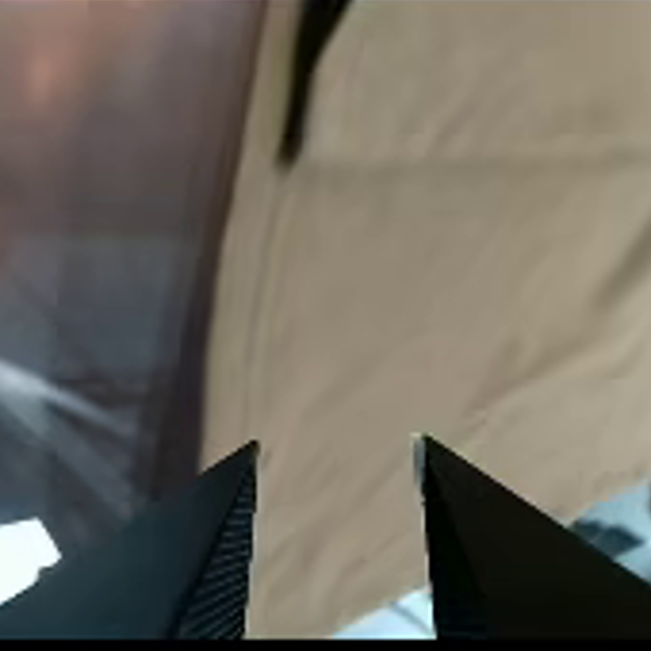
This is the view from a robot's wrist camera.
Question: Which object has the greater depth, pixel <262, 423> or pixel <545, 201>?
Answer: Pixel <545, 201>.

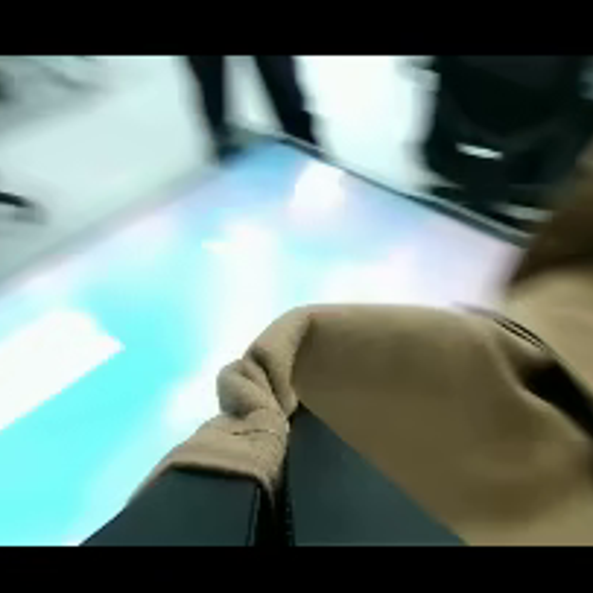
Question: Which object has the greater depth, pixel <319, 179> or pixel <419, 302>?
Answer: Pixel <319, 179>.

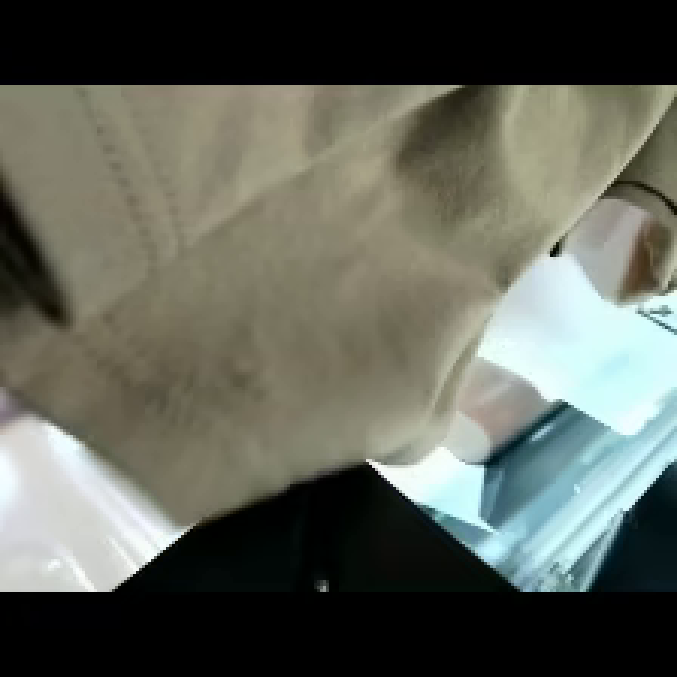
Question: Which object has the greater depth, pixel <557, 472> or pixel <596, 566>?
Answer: Pixel <596, 566>.

